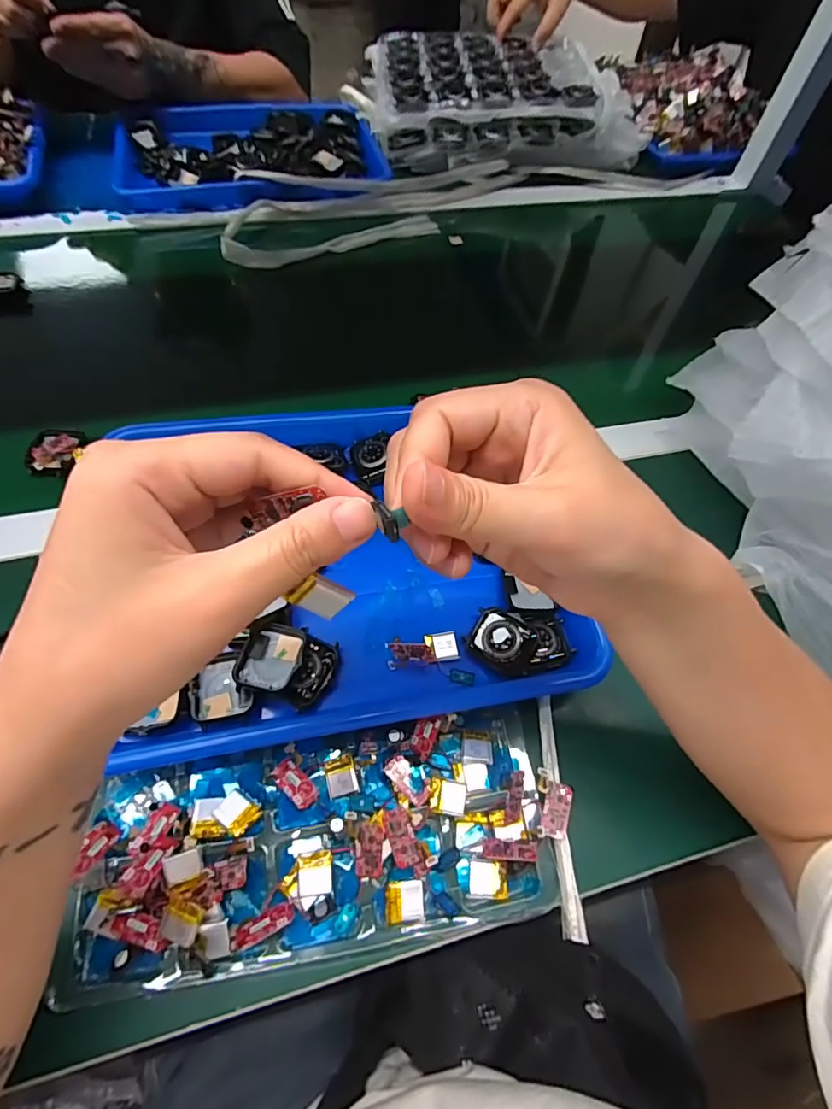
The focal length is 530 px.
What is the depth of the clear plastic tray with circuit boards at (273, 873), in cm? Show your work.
Edge pixels: (72, 893), (543, 807)
Physical size ≈ 26.6 cm
Apparent size = √((543 - 72)² + (893 - 807)²) = 479 px
Distance = focal length × physical size / apparent size = 530 × 26.6 / 479 = 29.4 cm
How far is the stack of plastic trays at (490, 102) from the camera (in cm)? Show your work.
Edge pixels: (371, 103), (630, 103)
Physical size ≈ 35.8 cm
Apparent size = 630 - 371 = 259 px
Distance = focal length × physical size / apparent size = 530 × 35.8 / 259 = 73.3 cm
